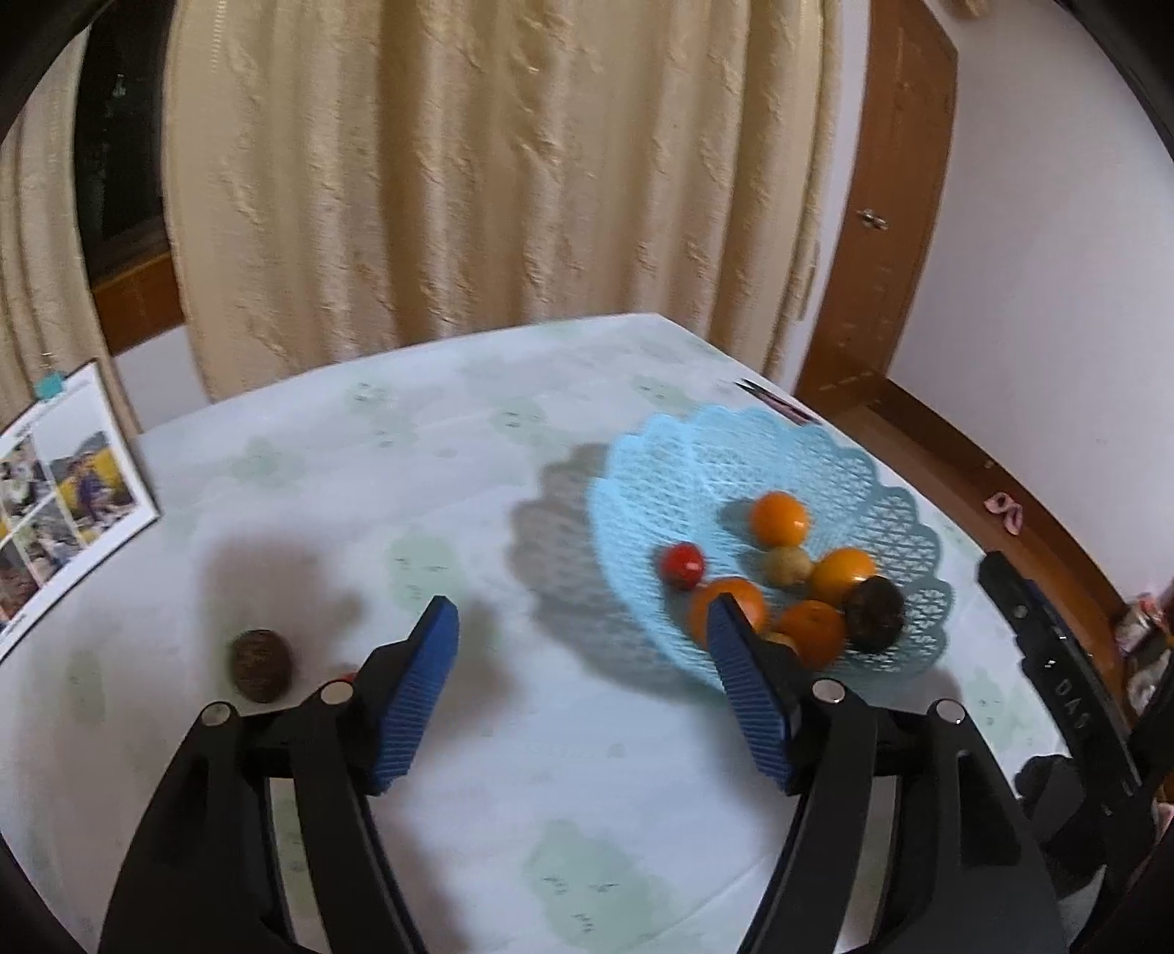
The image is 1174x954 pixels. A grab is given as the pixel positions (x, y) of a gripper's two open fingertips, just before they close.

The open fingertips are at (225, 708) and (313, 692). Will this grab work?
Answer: No

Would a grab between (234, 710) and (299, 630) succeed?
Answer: Yes

